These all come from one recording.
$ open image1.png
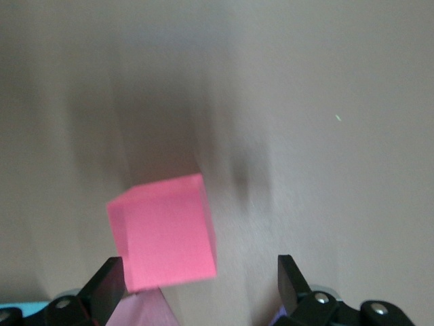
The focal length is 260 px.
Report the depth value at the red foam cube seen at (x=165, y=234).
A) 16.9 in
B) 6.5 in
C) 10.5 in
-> B
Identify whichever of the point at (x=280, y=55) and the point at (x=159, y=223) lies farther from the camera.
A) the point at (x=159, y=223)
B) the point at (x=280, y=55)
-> B
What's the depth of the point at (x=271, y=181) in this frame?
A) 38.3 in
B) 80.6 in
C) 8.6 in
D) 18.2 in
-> C
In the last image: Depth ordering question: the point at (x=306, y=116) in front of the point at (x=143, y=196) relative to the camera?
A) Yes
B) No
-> B
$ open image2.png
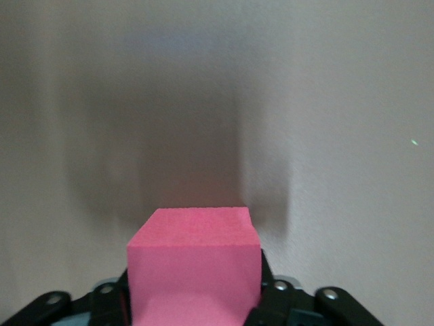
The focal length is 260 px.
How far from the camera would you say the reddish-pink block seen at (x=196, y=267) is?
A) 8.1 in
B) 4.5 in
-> B
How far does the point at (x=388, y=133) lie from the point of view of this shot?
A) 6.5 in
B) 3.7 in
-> A
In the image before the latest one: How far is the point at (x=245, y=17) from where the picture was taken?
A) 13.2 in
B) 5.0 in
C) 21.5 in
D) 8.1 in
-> D
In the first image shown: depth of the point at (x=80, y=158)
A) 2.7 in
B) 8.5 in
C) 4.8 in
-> B
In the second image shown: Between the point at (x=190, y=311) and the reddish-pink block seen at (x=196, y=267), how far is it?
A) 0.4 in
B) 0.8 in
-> B
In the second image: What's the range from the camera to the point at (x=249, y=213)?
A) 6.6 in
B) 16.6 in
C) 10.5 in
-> A
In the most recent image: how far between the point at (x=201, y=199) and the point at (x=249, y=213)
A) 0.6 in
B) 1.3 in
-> B
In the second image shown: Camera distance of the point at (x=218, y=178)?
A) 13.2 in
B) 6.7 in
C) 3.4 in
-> B
